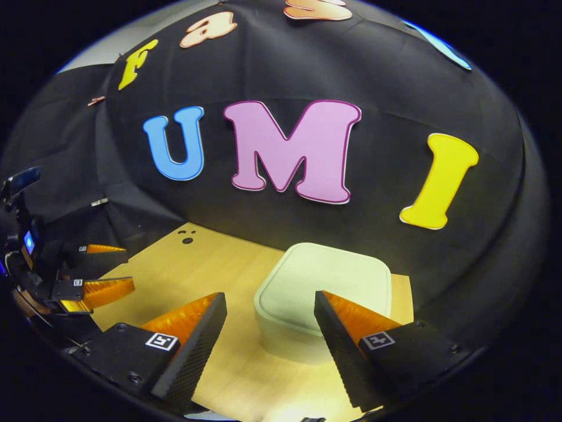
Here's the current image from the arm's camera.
What depth would a depth sensor at the camera report for pixel (244,159), in millimetres? Answer in a sentence. Answer: It's about 512 mm away.
Who is nearer to the camera, pixel (348,316) or pixel (192,334)? Answer in a sentence. Answer: Pixel (192,334) is closer to the camera.
Estimate how far from the lens pixel (187,99) is. Give it in millimetres. Tell me briefly. Answer: Around 448 mm.
Pixel (385,174) — depth, in millimetres? Answer in a sentence. Answer: Its depth is about 392 mm.
Is pixel (390,217) less than 300 mm away from where the picture was taken? Answer: nope
